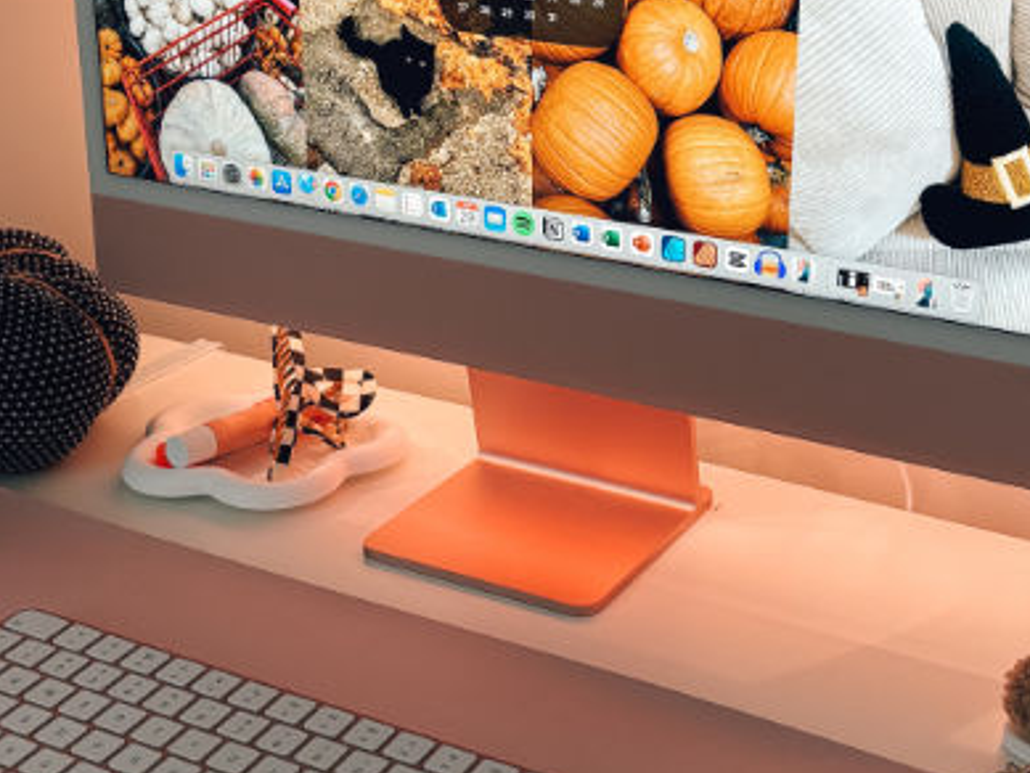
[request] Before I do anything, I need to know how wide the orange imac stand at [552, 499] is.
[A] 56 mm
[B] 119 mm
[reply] B
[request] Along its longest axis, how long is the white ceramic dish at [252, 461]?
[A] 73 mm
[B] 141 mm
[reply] B
